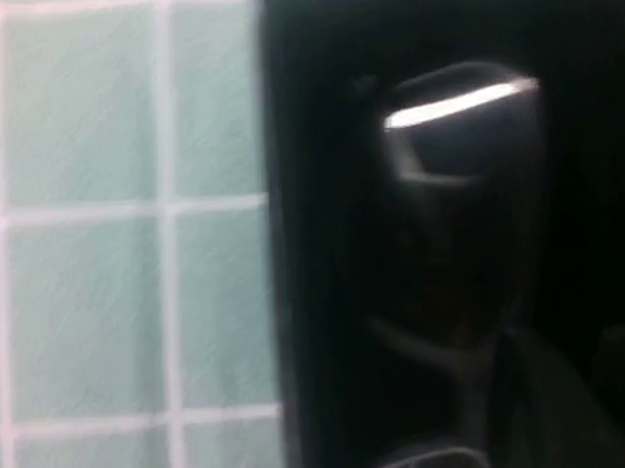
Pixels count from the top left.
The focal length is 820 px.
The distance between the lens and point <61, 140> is 22.6 centimeters.
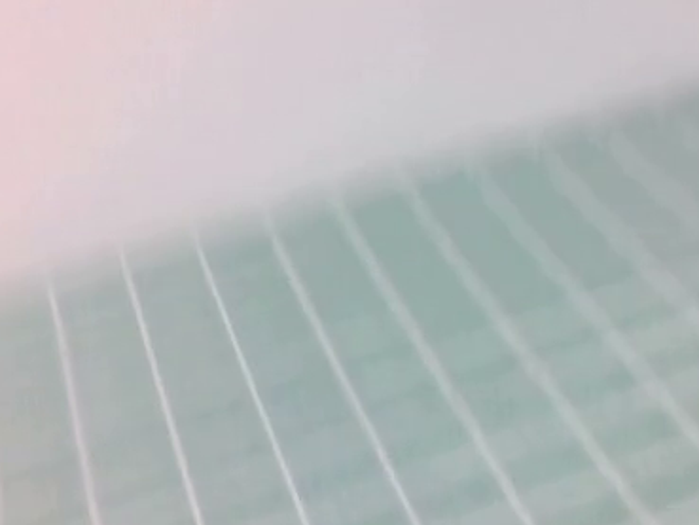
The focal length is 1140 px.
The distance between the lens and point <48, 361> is 70.3 centimeters.
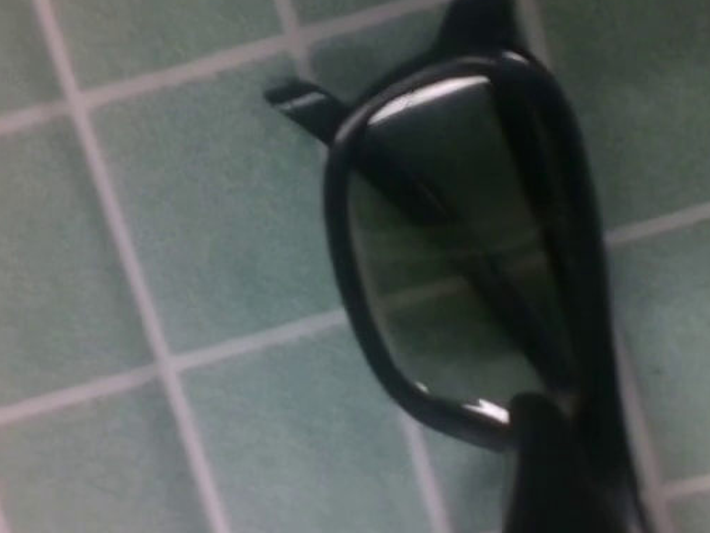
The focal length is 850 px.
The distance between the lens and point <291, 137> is 17.4 centimeters.
